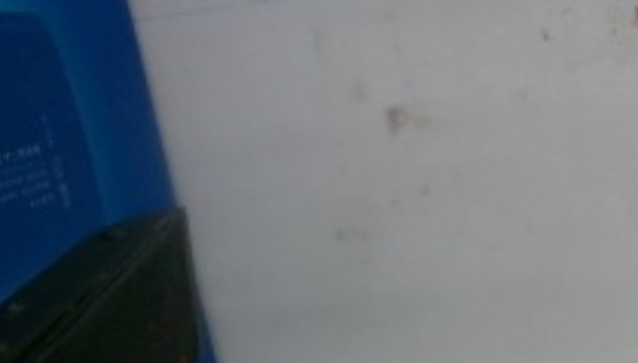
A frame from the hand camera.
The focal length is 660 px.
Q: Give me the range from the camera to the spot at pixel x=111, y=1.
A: around 8.1 inches
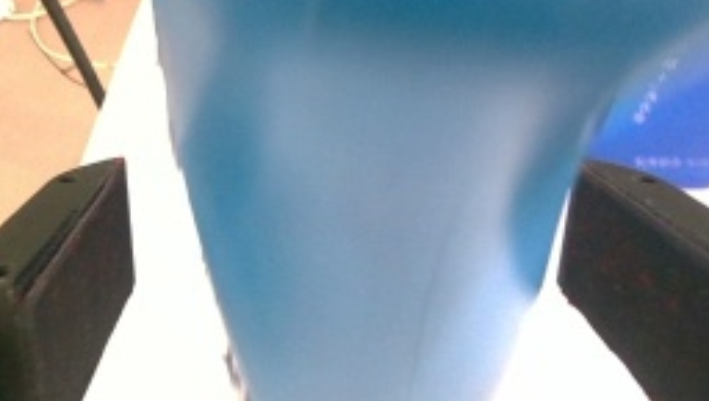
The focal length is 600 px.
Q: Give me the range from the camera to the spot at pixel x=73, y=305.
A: around 2.9 inches
